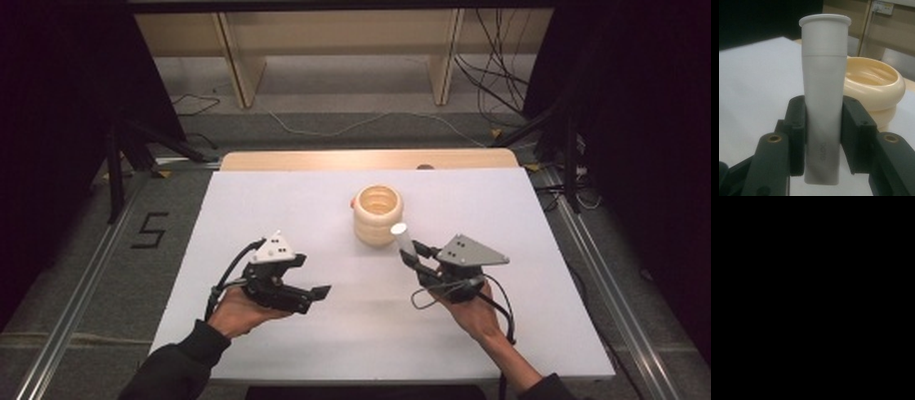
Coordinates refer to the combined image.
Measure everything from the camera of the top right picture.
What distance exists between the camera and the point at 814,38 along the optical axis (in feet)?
0.275

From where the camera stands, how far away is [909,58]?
1.627m

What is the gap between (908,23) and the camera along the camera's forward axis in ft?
4.616

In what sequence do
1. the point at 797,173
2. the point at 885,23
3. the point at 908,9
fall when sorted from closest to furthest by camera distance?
the point at 797,173
the point at 908,9
the point at 885,23

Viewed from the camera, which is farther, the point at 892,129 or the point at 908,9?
the point at 908,9

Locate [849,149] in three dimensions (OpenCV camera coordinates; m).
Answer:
(0.015, 0.024, 0.083)

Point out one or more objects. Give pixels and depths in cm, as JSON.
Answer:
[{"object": "tube", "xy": [824, 98], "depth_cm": 8.8}, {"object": "holder", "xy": [874, 86], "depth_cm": 20.8}]

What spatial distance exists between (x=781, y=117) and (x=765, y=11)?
74.2cm

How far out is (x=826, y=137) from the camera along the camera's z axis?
0.298ft

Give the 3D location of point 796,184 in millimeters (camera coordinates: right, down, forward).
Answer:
(-25, 101, 207)

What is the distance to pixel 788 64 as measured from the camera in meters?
0.453

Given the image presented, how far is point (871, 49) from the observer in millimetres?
1754

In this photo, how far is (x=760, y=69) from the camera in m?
0.415

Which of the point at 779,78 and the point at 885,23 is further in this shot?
the point at 885,23

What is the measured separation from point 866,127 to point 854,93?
5.52 inches

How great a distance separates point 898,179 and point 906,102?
352mm

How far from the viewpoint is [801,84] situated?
38.2cm

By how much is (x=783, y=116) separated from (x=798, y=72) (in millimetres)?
153
